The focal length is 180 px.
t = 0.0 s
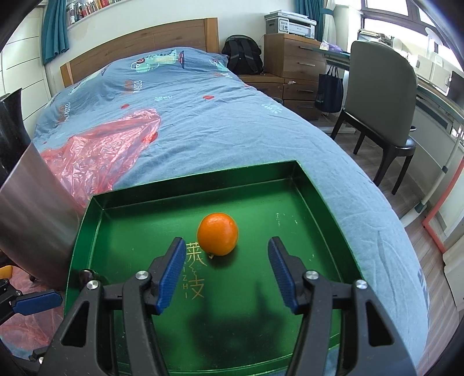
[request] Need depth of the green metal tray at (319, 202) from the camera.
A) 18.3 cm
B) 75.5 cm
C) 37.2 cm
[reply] A
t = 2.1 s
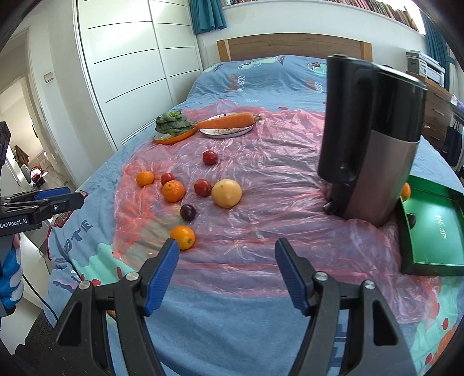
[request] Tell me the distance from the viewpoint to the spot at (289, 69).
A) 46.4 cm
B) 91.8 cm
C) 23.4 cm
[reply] B
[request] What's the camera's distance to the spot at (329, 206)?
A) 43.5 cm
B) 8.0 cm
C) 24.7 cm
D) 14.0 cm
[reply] C
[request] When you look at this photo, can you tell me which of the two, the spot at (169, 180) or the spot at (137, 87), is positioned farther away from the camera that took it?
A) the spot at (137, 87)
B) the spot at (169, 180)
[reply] A
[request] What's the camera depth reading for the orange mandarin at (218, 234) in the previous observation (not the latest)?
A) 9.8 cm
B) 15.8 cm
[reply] B
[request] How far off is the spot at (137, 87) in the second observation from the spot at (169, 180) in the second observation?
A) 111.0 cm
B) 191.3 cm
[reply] A
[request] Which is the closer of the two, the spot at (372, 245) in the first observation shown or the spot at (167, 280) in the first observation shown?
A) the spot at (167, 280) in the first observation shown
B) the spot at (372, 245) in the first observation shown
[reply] A
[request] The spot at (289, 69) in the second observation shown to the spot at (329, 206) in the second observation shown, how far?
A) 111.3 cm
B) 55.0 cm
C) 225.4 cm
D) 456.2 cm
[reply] A
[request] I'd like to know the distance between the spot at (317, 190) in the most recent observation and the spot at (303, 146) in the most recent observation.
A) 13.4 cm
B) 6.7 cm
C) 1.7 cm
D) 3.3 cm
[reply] A
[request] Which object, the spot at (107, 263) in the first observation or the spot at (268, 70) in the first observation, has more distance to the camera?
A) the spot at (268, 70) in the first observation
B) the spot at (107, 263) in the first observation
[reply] A
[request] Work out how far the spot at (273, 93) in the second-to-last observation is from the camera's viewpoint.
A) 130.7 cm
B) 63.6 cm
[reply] A
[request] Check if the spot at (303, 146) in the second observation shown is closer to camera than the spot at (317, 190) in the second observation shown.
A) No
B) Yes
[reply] A
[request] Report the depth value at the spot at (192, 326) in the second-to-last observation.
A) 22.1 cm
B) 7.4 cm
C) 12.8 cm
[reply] C
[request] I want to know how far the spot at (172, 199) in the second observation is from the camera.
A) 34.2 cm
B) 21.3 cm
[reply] A
